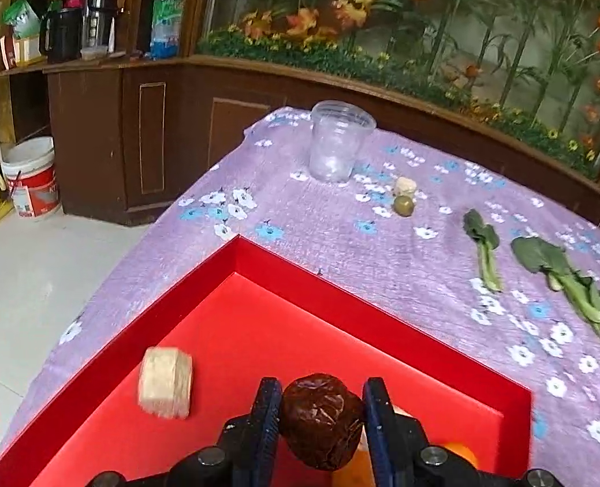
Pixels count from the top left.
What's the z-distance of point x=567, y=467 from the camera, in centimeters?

Around 17.0cm

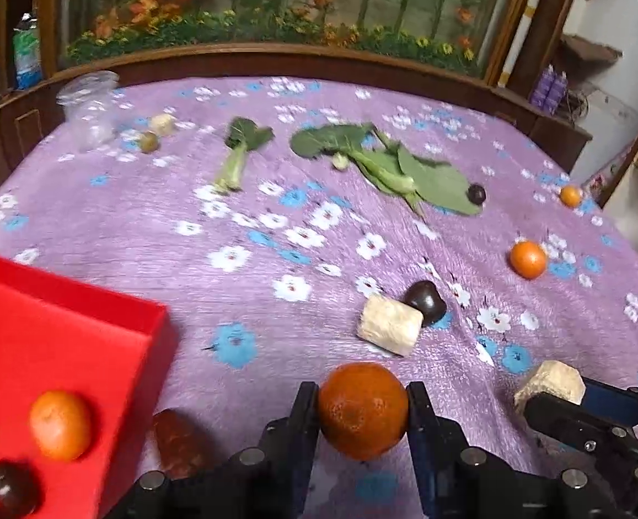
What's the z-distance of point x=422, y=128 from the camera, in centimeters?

Around 47.8cm

